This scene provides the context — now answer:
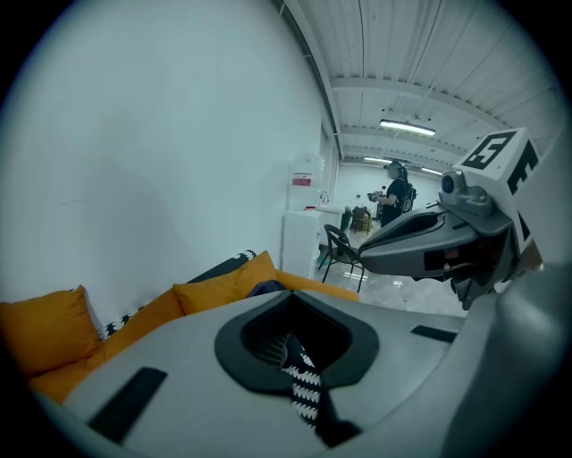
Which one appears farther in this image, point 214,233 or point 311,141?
point 311,141

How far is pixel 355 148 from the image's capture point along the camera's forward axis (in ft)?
13.488

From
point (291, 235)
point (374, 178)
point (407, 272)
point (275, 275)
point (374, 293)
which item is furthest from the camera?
point (374, 178)

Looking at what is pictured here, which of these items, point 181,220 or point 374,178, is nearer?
point 181,220

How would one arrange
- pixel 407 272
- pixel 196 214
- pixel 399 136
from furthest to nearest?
pixel 399 136 → pixel 196 214 → pixel 407 272

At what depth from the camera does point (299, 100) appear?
42.73 inches

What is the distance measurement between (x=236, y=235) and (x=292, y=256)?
61.8 cm

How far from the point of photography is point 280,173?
1.006 metres

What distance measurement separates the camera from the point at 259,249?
3.019ft

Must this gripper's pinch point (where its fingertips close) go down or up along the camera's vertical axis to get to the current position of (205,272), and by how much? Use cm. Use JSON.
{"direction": "down", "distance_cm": 15.6}

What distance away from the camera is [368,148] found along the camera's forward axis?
393.6 centimetres

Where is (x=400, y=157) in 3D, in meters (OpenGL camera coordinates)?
(3.953, 2.362, -3.533)

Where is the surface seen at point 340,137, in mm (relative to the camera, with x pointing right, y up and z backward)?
(1592, 2639, -3426)

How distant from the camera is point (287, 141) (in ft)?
3.340

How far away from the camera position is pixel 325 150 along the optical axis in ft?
10.841

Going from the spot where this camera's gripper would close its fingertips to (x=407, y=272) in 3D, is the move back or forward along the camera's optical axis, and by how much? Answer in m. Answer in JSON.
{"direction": "back", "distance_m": 0.018}

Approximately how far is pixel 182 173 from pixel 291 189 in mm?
844

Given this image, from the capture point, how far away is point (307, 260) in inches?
44.53

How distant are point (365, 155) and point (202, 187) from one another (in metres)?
5.415

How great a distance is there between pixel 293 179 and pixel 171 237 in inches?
36.33

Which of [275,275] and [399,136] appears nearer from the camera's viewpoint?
[275,275]

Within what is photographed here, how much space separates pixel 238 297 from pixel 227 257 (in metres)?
0.262

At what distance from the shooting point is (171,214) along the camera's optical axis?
378 millimetres

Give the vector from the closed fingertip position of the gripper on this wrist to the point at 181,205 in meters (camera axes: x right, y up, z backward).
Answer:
(-0.381, 0.128, -0.299)

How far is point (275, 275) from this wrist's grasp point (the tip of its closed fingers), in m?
0.657

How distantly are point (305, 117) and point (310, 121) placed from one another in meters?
0.210

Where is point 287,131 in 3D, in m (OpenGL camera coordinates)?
(0.008, 0.790, -0.985)
